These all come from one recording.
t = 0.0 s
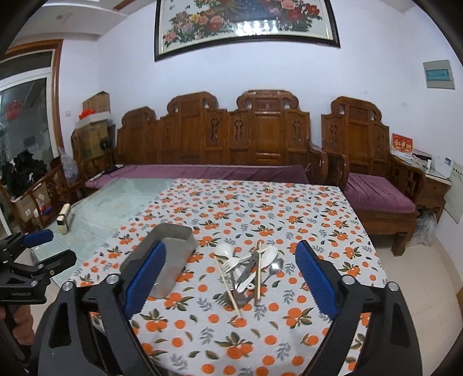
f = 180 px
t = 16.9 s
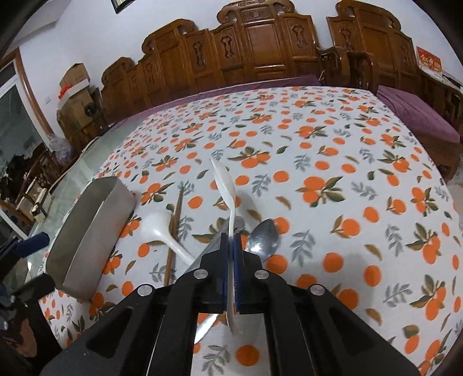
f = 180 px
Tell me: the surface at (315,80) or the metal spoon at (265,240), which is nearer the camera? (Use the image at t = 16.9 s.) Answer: metal spoon at (265,240)
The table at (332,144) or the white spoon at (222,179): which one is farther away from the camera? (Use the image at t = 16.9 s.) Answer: table
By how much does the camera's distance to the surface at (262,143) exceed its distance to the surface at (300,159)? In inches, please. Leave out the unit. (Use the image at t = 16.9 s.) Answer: 2.0
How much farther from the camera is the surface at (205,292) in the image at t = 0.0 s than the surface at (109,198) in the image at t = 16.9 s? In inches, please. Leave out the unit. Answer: 4.9
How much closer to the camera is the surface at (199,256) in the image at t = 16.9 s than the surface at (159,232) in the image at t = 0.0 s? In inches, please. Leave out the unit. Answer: 12.0
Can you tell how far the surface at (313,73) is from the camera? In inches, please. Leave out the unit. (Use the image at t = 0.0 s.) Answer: 43.8
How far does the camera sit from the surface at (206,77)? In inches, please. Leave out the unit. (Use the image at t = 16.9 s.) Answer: 41.7
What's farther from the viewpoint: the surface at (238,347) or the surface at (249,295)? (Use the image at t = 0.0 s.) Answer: surface at (249,295)
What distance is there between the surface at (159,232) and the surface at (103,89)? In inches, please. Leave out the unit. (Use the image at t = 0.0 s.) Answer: 96.2
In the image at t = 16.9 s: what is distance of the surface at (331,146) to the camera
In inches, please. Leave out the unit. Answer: 9.4
